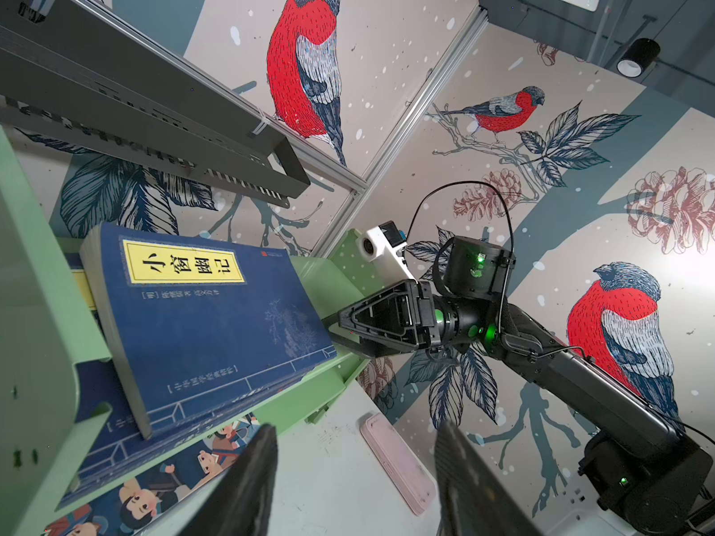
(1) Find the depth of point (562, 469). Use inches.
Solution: 27.7 in
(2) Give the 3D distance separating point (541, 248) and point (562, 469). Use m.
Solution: 0.476 m
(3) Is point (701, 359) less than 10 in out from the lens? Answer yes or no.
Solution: No
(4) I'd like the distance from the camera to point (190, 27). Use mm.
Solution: 410 mm
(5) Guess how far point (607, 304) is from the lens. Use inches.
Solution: 26.0 in
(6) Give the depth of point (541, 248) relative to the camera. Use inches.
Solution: 28.2 in
